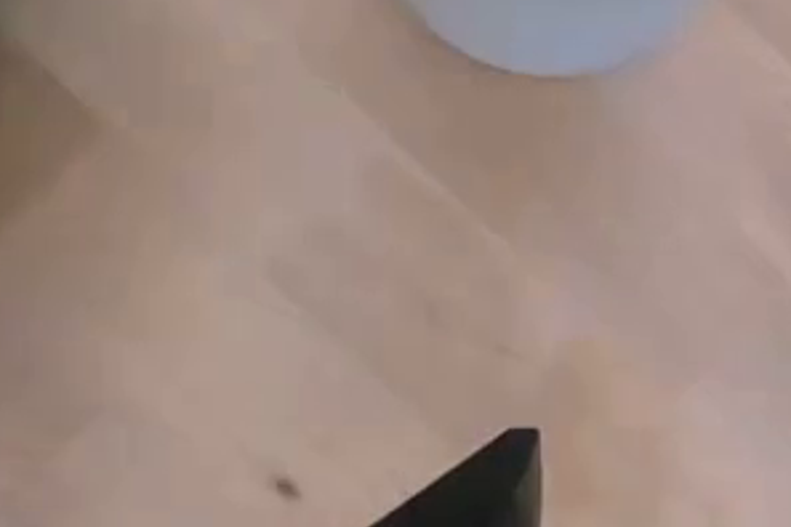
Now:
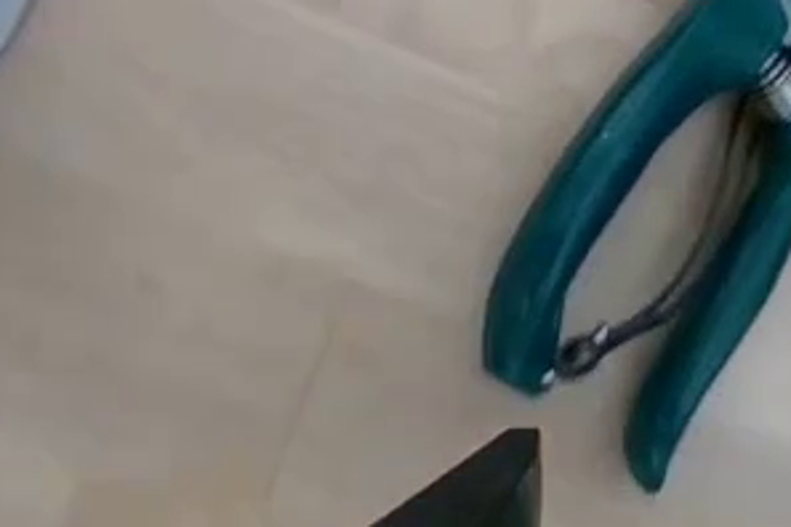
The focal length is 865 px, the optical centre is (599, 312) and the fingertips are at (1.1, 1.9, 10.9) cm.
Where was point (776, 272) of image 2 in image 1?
out of view
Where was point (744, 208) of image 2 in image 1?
out of view
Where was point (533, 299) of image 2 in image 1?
out of view
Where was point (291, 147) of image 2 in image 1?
[775, 177]
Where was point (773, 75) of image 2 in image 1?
out of view
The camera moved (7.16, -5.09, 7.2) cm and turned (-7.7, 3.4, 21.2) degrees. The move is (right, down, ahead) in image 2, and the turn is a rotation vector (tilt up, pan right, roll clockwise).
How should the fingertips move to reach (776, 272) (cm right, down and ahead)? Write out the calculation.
In image 1: out of view, so can't triangulate
Depth by eye ≈ 17.6 cm
Right of the camera = (x − centre x) × depth ÷ focal length = (776 − 599) × 17.6 ÷ 865 = 3.6 cm
Down from the camera = (y − centre y) × depth ÷ focal length = (272 − 312) × 17.6 ÷ 865 = -0.8 cm
From the fingertips = (right, down, depth) − fingertips = (3.6, -0.8, 17.6) − (1.1, 1.9, 10.9) = (2.5, -2.7, 6.7) cm
If I closed now, would that point be between the fingertips? no
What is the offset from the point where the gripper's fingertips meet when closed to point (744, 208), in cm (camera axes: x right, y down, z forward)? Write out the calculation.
In image 1: out of view, so can't triangulate
Depth by eye ≈ 17.6 cm
Right of the camera = (x − centre x) × depth ÷ focal length = (744 − 599) × 17.6 ÷ 865 = 3.0 cm
Down from the camera = (y − centre y) × depth ÷ focal length = (208 − 312) × 17.6 ÷ 865 = -2.1 cm
From the fingertips = (right, down, depth) − fingertips = (3.0, -2.1, 17.6) − (1.1, 1.9, 10.9) = (1.9, -4.0, 6.7) cm
If I closed now, would that point be between the fingertips? no
